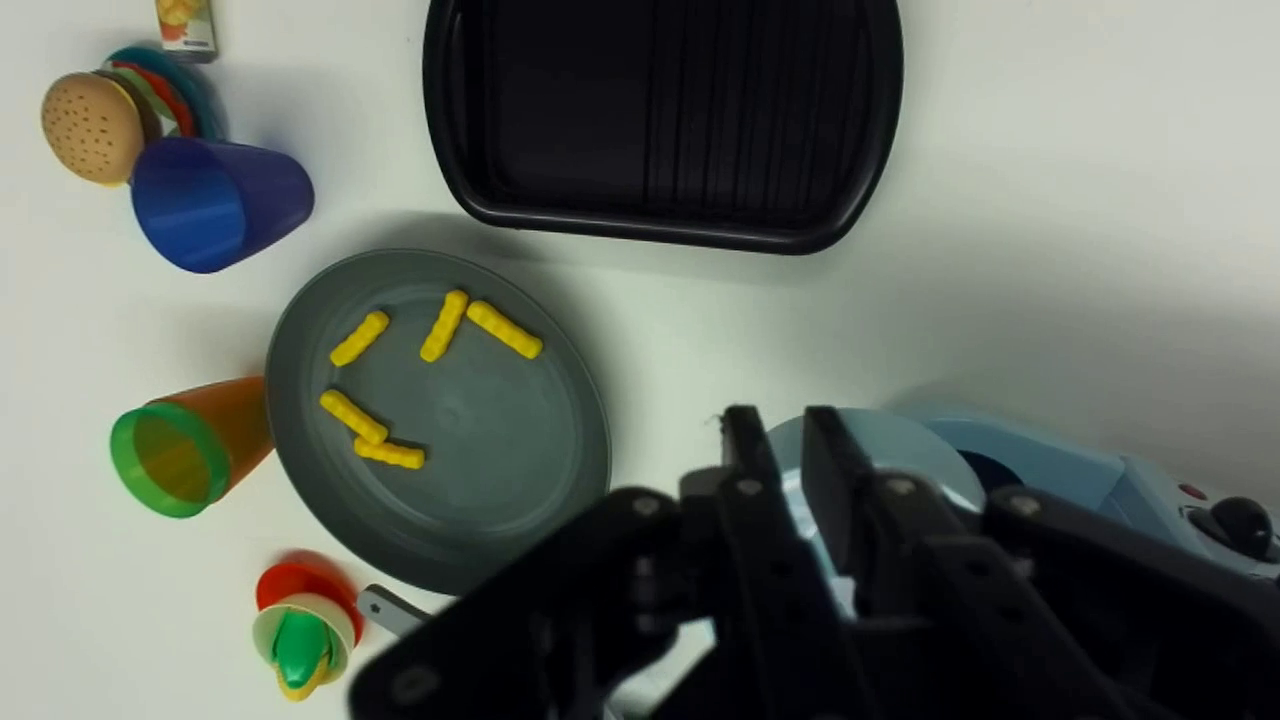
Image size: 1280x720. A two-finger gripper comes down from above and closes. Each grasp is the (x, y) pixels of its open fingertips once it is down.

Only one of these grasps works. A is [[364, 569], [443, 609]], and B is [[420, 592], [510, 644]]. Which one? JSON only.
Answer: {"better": "A", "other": "finger_hits_object"}

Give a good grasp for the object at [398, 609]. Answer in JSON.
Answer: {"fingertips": [[360, 563], [452, 607]]}

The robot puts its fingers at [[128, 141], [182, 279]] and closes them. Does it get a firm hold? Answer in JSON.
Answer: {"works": false, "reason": "slips"}

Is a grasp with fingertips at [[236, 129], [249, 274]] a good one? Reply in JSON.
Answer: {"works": true}

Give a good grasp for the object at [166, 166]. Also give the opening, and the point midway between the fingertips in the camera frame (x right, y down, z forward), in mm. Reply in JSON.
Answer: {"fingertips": [[202, 126], [248, 271]], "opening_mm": 90, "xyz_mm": [-262, -100, 461]}

